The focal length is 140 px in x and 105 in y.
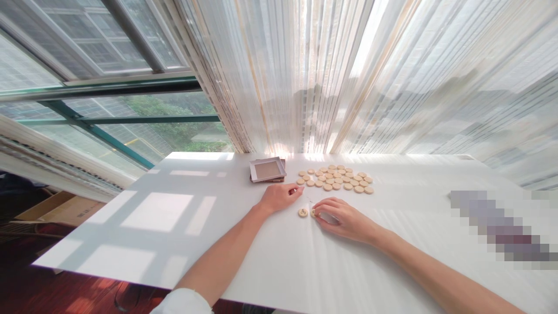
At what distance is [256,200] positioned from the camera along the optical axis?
410 millimetres

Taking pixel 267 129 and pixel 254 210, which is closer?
pixel 254 210

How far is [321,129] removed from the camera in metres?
0.455

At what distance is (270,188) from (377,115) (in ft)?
1.324

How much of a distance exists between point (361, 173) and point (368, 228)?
0.234m

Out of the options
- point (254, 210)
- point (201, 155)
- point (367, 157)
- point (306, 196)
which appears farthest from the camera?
point (201, 155)

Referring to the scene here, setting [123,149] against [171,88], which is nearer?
[171,88]

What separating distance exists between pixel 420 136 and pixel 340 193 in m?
0.368

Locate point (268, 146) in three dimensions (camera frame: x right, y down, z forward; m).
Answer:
(-0.047, -0.050, 0.568)

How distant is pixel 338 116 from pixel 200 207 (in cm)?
57.7

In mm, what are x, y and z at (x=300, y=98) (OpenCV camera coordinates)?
(58, -216, 386)

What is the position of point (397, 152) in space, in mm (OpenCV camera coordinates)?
(485, -19, 558)

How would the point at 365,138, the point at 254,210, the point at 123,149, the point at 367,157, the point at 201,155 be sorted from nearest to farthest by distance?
1. the point at 254,210
2. the point at 365,138
3. the point at 367,157
4. the point at 201,155
5. the point at 123,149

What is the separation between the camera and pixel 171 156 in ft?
2.177

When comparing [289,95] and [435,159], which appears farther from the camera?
[435,159]

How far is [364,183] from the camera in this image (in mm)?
424

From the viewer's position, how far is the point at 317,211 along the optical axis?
342 mm

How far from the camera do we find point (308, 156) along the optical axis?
22.05 inches

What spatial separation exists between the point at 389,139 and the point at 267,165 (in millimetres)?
445

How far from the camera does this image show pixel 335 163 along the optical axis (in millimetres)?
508

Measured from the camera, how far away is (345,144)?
0.525 meters

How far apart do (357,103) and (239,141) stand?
16.82 inches

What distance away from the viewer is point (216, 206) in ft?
1.338
